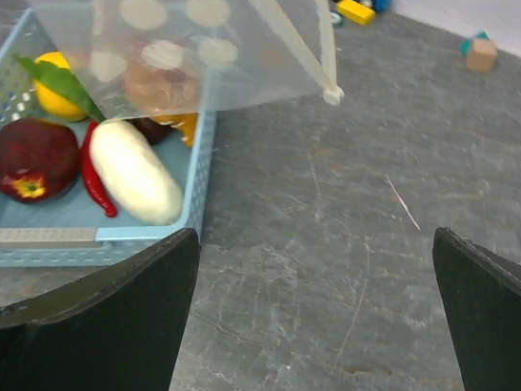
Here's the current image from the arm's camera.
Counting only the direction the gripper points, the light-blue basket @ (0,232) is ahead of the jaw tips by 80 millimeters.
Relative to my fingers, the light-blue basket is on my left.
